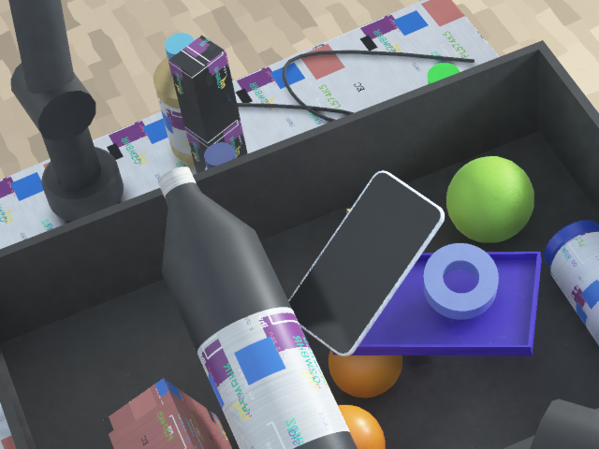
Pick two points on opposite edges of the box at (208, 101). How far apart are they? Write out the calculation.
True size ≈ 5.3 cm
Edge pixels: (181, 108), (234, 95)
Size in the image = √((234 - 181)² + (108 - 95)²) = 55 px
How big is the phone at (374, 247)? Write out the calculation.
True size ≈ 15.4 cm
Edge pixels: (314, 336), (414, 190)
Size in the image = √((414 - 314)² + (336 - 190)²) = 177 px
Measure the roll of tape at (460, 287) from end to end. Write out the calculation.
True size ≈ 6.8 cm
Edge pixels: (460, 243), (460, 319)
Size in the image = 319 - 243 = 76 px
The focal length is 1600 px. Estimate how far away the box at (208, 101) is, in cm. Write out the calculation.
Distance = focal length · true size / size in the image = 1600 · 5.3 / 55 = 154.2 cm
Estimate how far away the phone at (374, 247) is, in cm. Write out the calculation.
Distance = focal length · true size / size in the image = 1600 · 15.4 / 177 = 139.2 cm
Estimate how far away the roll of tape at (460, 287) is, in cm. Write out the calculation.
Distance = focal length · true size / size in the image = 1600 · 6.8 / 76 = 143.2 cm
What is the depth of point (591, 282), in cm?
143.0
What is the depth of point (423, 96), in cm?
152.6
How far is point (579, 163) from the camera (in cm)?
155.3
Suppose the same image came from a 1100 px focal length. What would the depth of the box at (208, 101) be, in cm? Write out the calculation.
Distance = focal length · true size / size in the image = 1100 · 5.3 / 55 = 106.0 cm
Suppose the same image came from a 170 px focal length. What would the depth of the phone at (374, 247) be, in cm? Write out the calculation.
Distance = focal length · true size / size in the image = 170 · 15.4 / 177 = 14.8 cm
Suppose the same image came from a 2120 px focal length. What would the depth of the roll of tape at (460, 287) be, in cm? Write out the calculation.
Distance = focal length · true size / size in the image = 2120 · 6.8 / 76 = 189.7 cm
